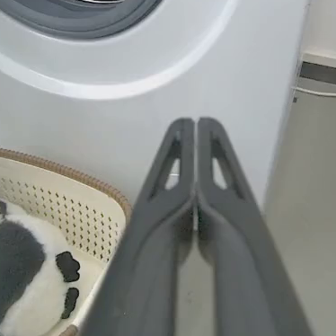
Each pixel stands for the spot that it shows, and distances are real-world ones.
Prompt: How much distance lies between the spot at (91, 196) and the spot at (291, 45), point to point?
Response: It comes to 33.5 cm.

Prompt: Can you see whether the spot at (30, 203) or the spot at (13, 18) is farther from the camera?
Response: The spot at (30, 203).

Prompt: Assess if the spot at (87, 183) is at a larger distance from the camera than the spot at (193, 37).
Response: Yes

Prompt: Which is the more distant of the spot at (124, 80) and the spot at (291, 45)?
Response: It would be the spot at (124, 80).

